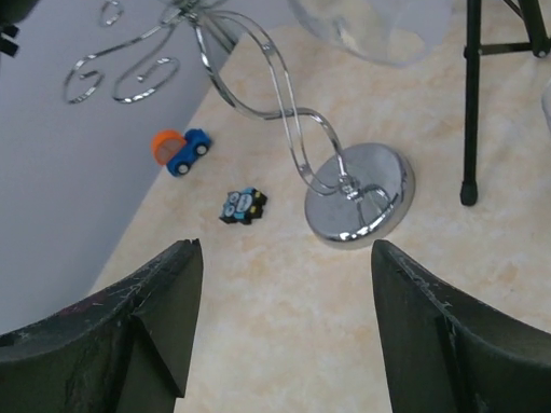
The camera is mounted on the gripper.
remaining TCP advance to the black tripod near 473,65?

28.6 cm in the pointing direction.

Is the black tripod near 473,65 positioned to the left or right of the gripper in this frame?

Right, judging by the image.

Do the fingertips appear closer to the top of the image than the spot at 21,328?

Yes.

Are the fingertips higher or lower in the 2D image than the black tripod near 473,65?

The fingertips are lower in the 2D image.

